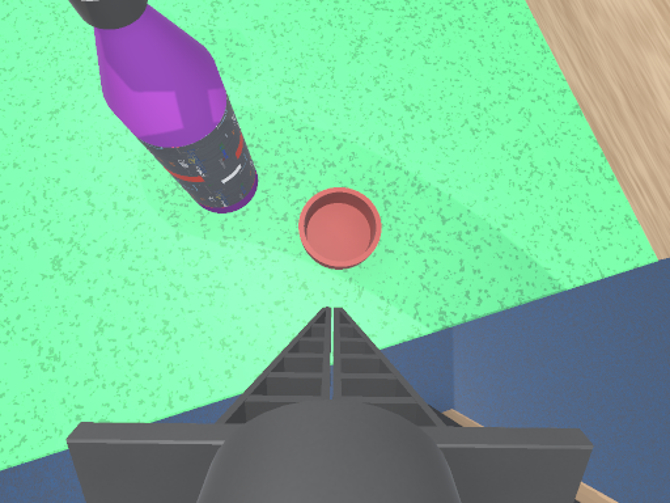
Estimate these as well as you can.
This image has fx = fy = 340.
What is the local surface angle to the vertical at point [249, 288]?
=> 90 deg
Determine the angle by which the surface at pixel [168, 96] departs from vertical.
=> 26 deg
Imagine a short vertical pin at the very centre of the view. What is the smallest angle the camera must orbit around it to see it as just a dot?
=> 14 deg
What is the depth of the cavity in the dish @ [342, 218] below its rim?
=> 2 centimeters
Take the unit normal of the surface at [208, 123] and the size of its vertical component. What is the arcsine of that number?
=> 0 deg
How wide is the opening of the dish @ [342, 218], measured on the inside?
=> 6 centimeters
